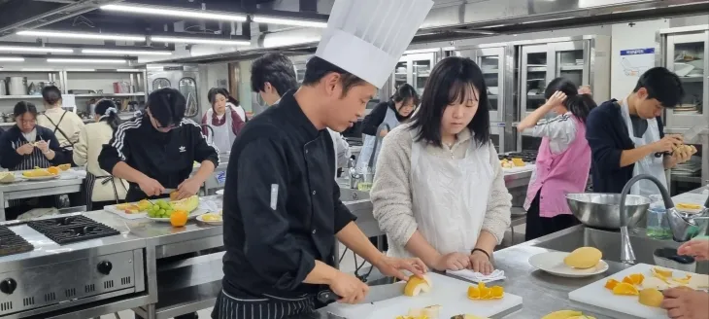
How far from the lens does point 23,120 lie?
528 cm

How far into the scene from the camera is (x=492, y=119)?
23.0ft

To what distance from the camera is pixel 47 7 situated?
4934 millimetres

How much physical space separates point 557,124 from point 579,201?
1159mm

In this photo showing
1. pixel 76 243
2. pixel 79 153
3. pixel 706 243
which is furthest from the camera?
pixel 79 153

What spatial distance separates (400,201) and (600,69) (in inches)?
196

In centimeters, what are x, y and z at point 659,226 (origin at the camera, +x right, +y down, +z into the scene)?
(121, 26, 226)

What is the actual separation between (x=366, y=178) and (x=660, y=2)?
8.68 ft

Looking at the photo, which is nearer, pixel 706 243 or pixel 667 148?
pixel 706 243

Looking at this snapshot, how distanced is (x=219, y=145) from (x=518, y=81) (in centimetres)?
358

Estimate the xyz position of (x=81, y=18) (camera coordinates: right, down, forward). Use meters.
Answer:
(-3.63, -1.87, 7.59)

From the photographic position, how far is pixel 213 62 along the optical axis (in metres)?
11.2

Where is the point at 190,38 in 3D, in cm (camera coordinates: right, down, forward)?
(-203, -150, 707)

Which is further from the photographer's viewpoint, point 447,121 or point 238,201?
point 447,121

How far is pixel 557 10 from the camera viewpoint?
16.0 feet

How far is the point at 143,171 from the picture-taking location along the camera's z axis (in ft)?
10.2

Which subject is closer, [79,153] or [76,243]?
[76,243]

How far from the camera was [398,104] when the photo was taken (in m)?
5.38

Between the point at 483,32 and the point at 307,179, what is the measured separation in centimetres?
544

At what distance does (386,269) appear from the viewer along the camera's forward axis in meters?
1.67

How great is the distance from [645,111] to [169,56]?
930 cm

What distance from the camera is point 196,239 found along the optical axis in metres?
2.57

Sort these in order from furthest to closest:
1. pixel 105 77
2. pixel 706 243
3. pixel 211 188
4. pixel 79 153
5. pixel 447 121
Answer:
pixel 105 77
pixel 211 188
pixel 79 153
pixel 447 121
pixel 706 243
